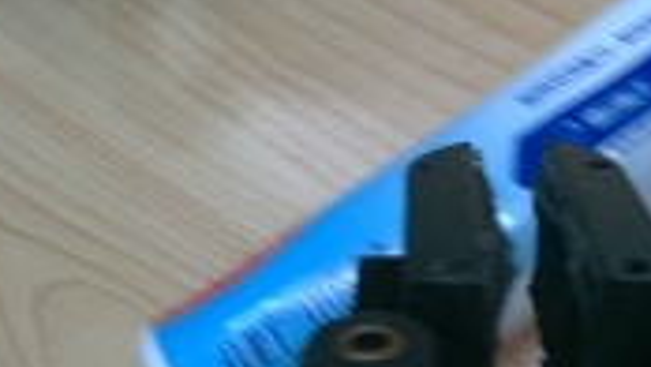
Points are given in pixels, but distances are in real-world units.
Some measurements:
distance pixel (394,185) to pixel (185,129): 0.08m
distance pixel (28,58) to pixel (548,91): 0.15m
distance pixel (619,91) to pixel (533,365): 0.05m
